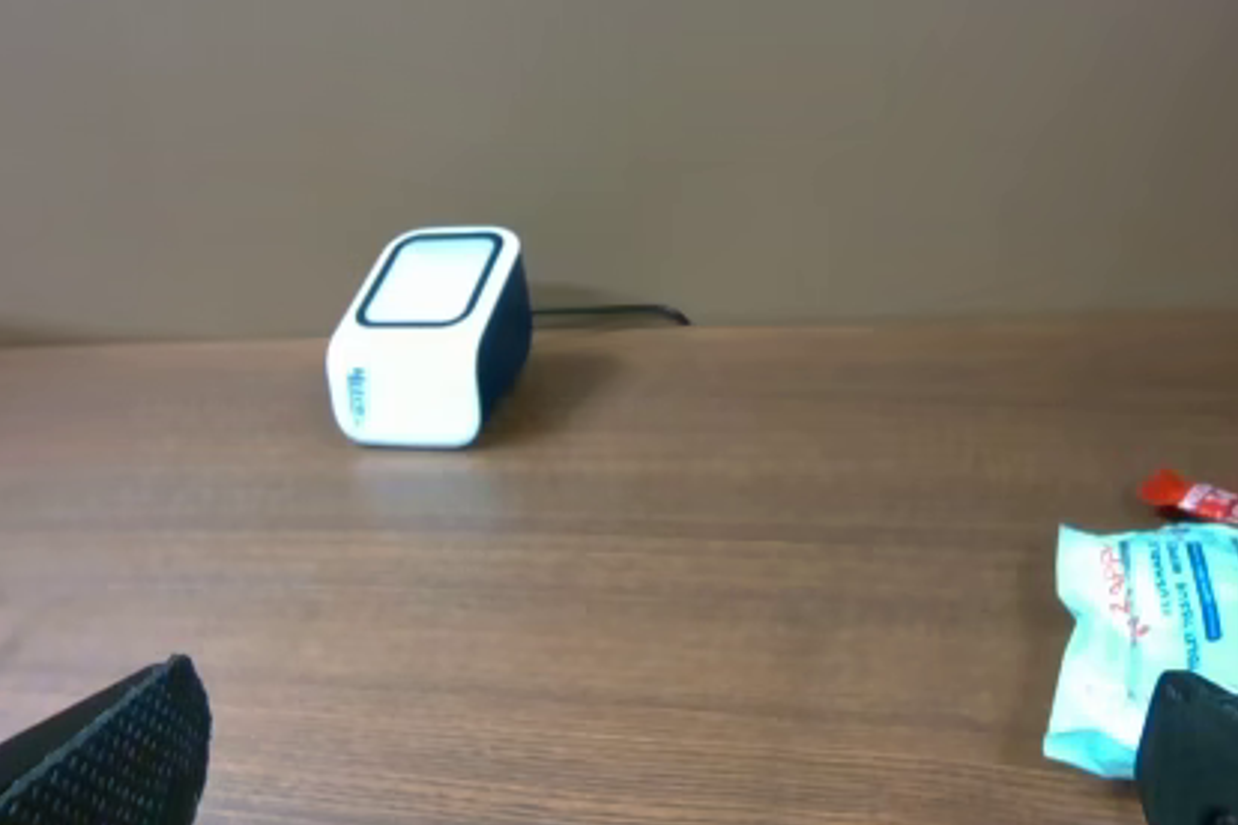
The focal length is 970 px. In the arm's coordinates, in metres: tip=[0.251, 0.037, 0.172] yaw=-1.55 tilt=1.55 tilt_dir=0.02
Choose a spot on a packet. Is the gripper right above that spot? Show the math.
Packet: at (1176, 599)
Going straight down, the gripper lands: below the image
Error right in the image ≈ 0.156 m
Error up in the image ≈ 0.195 m
Image right, in the arm's axes = (cos(yaw), sin(yaw)) = (cos(-1.55), sin(-1.55)) = (0.021, -1.000)
Image up, in the arm's axes = (-sin(yaw), cos(yaw)) = (1.000, 0.021)
Move = error right * image right + error up * image up = 0.156 * (0.021, -1.000) + 0.195 * (1.000, 0.021) = (0.198, -0.152) m
New position = tip + move = (0.251, 0.037) + (0.198, -0.152) = (0.449, -0.115) m
Length of the move = sqrt(0.198^2 + (-0.152)^2) = 0.250 m
Lined up (within 0.02 m)? 0.250 >= 0.02, so no
